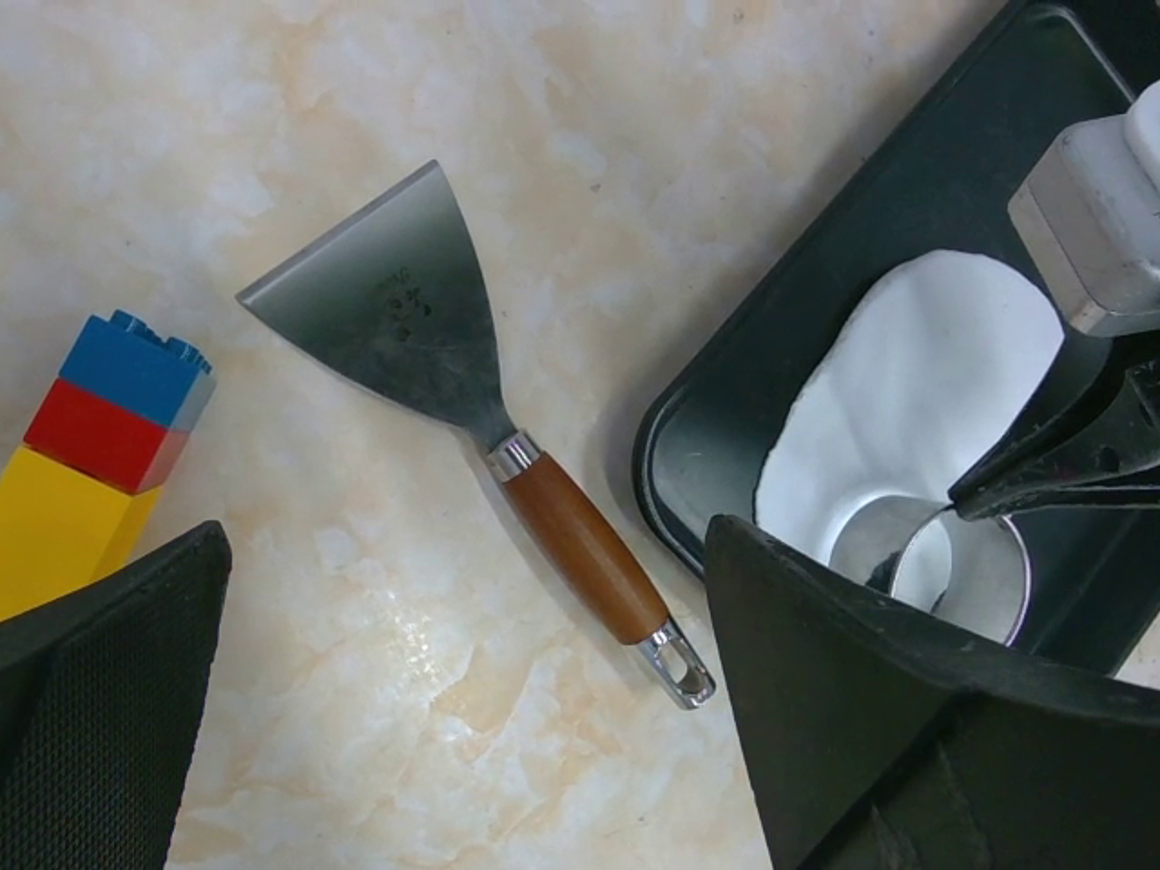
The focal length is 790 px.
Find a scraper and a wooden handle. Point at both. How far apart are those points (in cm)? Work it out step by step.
Scraper: at (376, 299), depth: about 28.6 cm
Wooden handle: at (579, 539), depth: about 28.1 cm
Offset across the image: about 11.3 cm
Depth offset = 28.6 - 28.1 = 0.5 cm
Distance = sqrt(offset across the image^2 + depth offset^2) = sqrt(11.3^2 + 0.5^2) = 11.3 cm
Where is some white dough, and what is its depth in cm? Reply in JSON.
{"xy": [925, 379], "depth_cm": 34.0}
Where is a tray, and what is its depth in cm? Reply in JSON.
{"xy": [1053, 71], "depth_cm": 36.6}
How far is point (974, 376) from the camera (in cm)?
34.3
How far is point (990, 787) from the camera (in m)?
0.068
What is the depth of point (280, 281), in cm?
28.1
